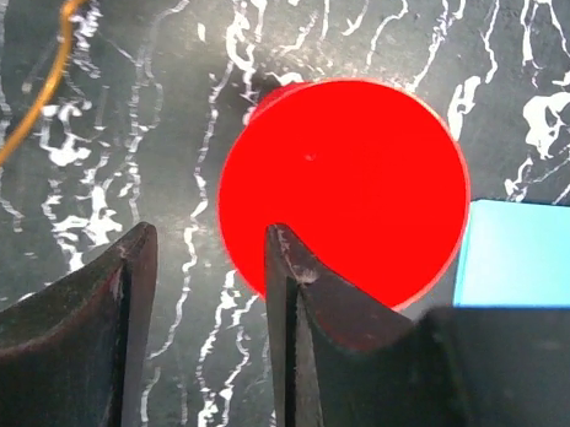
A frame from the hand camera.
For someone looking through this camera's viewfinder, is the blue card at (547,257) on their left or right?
Right
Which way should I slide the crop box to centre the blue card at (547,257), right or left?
Right
